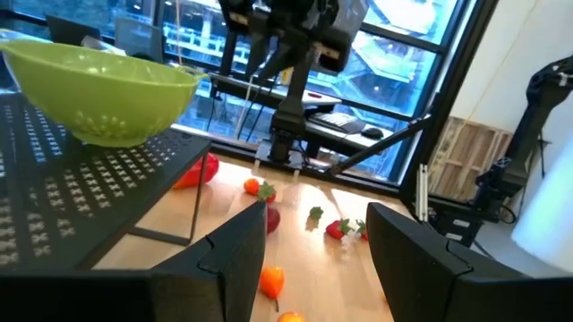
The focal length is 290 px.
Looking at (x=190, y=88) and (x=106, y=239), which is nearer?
(x=106, y=239)

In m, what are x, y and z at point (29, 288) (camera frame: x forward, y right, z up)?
(0.035, -0.032, -0.015)

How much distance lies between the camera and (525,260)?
277.1 cm

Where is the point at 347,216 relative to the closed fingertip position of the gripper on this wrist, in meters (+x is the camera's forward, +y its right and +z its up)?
(0.512, 0.116, -0.092)

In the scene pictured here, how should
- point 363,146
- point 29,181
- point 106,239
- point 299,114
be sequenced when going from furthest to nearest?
point 363,146
point 299,114
point 29,181
point 106,239

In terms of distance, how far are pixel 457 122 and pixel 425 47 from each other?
3.050 feet

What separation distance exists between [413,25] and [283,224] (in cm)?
329.8

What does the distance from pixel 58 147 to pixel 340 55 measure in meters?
0.316

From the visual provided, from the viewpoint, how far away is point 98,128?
23.2 centimetres

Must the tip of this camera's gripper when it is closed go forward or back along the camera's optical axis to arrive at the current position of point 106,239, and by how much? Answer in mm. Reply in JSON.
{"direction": "forward", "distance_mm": 47}

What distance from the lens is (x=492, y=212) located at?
0.816 meters

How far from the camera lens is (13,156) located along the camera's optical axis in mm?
210

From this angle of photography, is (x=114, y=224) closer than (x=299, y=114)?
Yes

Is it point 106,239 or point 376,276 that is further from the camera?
point 376,276

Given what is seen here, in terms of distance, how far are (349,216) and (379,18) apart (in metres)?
3.094

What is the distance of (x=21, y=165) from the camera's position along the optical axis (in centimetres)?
20.1

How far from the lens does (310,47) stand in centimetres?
38.2

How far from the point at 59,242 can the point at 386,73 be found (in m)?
3.617

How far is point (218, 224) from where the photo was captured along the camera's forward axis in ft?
1.526

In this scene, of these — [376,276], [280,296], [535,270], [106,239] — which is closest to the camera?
[106,239]

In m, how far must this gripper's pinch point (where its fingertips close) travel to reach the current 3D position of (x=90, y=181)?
0.179

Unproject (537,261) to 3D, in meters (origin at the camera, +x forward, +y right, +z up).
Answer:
(2.832, 2.457, -0.965)

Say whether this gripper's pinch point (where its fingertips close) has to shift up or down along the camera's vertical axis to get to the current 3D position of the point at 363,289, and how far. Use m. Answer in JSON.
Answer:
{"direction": "down", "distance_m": 0.158}

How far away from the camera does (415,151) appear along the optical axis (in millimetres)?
777

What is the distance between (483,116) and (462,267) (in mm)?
3857

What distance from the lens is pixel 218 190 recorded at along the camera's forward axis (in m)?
0.574

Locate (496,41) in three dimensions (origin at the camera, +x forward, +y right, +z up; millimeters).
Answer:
(2986, 2163, 1279)
